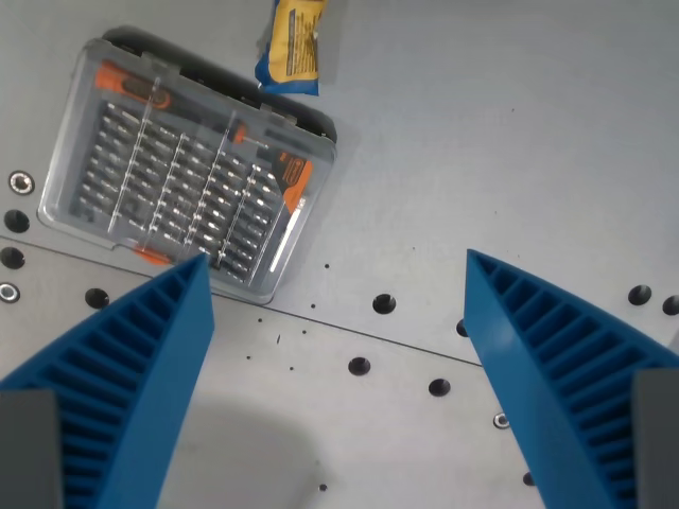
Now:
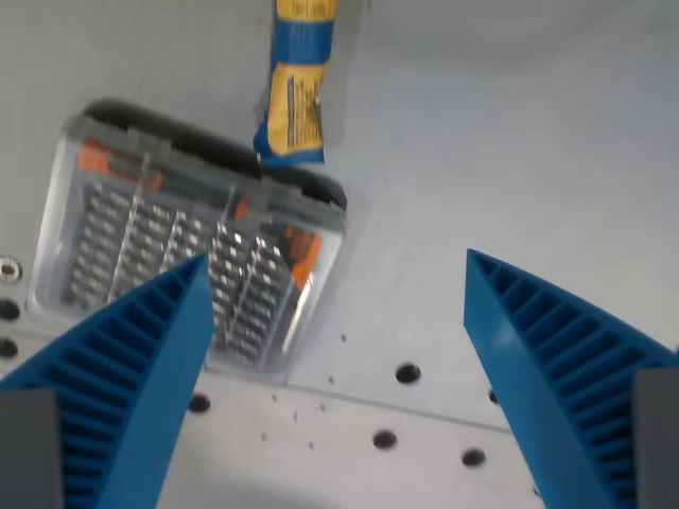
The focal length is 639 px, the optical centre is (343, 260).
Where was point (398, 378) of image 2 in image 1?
[375, 308]
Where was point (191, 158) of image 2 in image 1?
[197, 84]
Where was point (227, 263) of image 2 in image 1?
[225, 186]
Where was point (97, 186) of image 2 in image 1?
[110, 104]
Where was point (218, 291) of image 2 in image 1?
[214, 212]
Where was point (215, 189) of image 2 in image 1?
[218, 113]
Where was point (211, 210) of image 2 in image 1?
[213, 134]
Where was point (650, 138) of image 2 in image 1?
[611, 91]
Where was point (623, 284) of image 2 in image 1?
[582, 228]
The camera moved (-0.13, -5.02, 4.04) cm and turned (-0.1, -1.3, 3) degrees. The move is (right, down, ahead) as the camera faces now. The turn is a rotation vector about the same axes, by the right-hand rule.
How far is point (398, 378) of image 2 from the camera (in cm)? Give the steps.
In image 1: (375, 308)
Lens distortion: small
With the camera's turn undone = (375, 308) rotated by (0.1, 1.3, -3) degrees = (392, 305)
Disparity in y = 305 - 378 = -73 px
Pixels from centre = 305 - 260 = 45 px
Depth = (focal length * move down - pixels from centre * move ahead) / disparity = (639 * (-5.02) - 45 * 4.04) / (-73) = (-3207.78 - 181.8) / (-73) = -3389.58 / (-73) = 46.4 cm
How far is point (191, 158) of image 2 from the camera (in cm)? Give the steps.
In image 1: (197, 84)
Lens distortion: small
With the camera's turn undone = (197, 84) rotated by (0.1, 1.3, -3) degrees = (203, 91)
Disparity in y = 91 - 158 = -67 px
Pixels from centre = 91 - 260 = -169 px
Depth = (focal length * move down - pixels from centre * move ahead) / disparity = (639 * (-5.02) - (-169) * 4.04) / (-67) = (-3207.78 - (-682.76)) / (-67) = -2525.02 / (-67) = 37.7 cm
